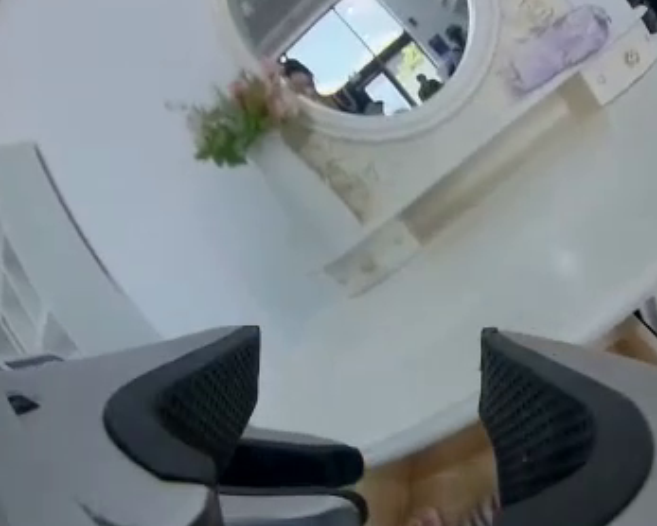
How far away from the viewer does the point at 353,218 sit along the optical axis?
0.499 metres

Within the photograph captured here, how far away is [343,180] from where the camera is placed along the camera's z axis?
1.738 ft

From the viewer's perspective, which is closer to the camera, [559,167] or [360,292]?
[559,167]

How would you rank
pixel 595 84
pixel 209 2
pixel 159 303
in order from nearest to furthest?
pixel 595 84 → pixel 209 2 → pixel 159 303

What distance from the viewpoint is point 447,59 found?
1.398 ft

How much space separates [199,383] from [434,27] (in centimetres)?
63.7

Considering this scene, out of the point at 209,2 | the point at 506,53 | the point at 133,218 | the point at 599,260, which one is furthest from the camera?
the point at 133,218

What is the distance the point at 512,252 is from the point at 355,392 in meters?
0.237

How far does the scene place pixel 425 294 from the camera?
0.365 meters

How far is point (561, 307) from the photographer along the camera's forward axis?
0.185 m

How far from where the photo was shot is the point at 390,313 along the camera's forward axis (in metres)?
0.398

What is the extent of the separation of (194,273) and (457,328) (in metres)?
0.737

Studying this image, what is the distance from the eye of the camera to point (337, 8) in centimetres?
44.7

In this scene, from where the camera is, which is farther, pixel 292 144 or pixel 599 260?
pixel 292 144

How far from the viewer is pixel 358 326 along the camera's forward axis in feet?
1.449

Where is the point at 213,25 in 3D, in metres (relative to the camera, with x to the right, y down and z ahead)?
(-0.275, -0.491, 0.469)

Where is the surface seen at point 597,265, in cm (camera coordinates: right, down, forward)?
(21.1, 1.5, 17.3)

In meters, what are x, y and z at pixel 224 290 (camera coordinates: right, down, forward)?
(-0.287, 0.082, 0.802)

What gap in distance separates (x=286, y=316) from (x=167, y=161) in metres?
0.504

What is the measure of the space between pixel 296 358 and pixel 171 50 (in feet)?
2.380

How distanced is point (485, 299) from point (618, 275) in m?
0.128

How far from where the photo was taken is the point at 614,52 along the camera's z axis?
0.212 meters

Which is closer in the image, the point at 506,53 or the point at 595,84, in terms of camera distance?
the point at 595,84
